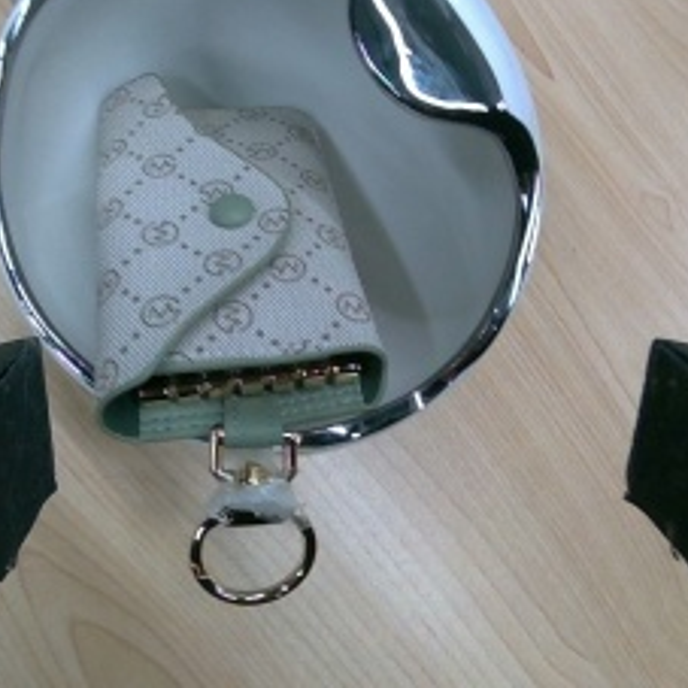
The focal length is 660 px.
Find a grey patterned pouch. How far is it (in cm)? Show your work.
Position in the image: (237, 337)
Endpoints: (98, 260), (350, 260)
Apparent size = 350 - 98 = 252 px
Physical size ~ 5.8 cm
Depth = focal length * physical size / apparent size = 660 * 5.8 / 252 = 15.2 cm
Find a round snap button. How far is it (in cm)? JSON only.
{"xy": [234, 210], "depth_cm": 15.4}
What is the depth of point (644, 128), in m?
0.286
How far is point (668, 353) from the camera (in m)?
0.083
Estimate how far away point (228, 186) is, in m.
0.161
